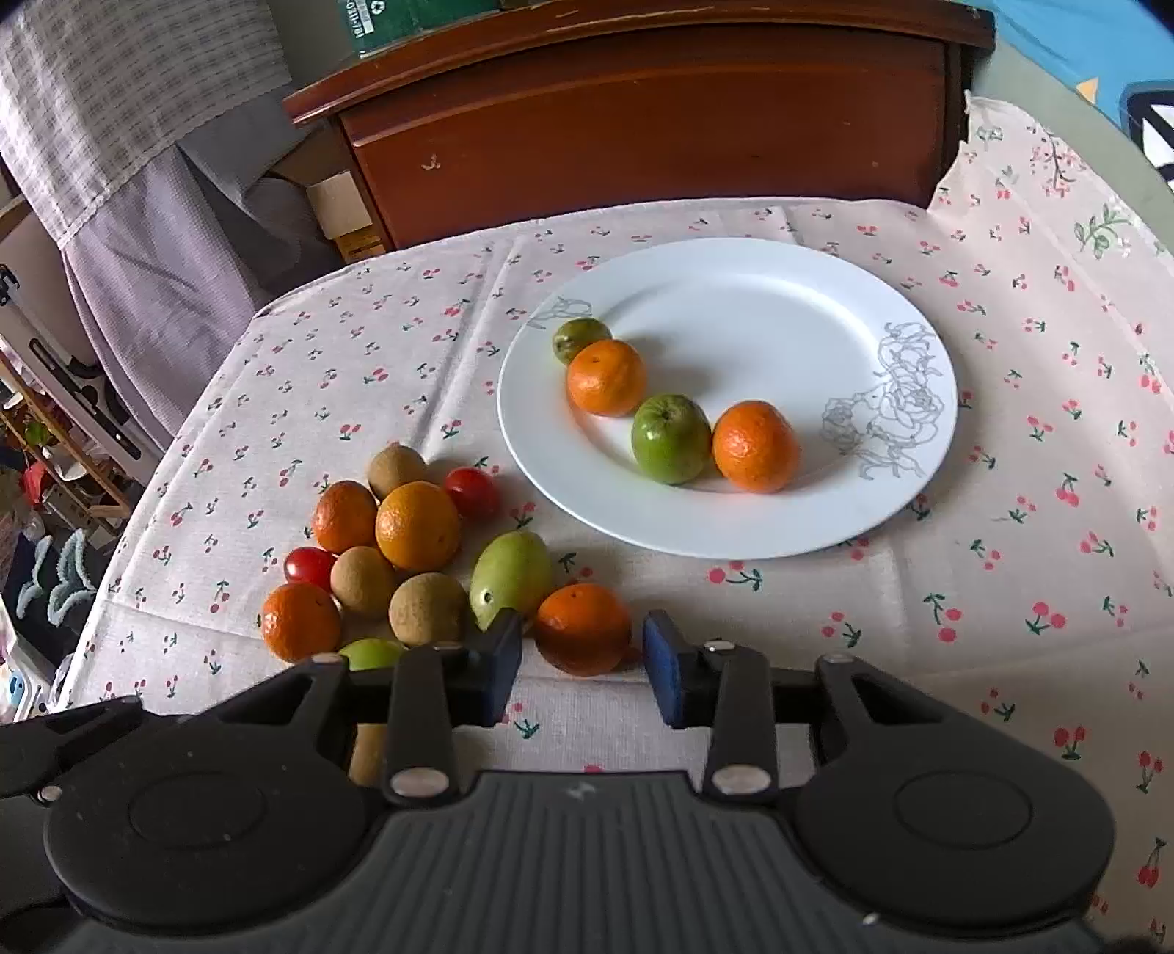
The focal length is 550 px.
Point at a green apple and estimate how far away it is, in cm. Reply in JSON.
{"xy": [670, 428], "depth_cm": 18.1}
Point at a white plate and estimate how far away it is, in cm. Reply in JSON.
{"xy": [727, 323], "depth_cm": 25.2}
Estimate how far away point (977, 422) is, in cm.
19.1
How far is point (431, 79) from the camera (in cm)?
27.8
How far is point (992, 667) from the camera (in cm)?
13.1
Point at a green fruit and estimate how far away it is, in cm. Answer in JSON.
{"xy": [511, 574], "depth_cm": 17.1}
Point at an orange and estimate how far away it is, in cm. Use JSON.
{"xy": [756, 445], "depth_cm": 17.1}
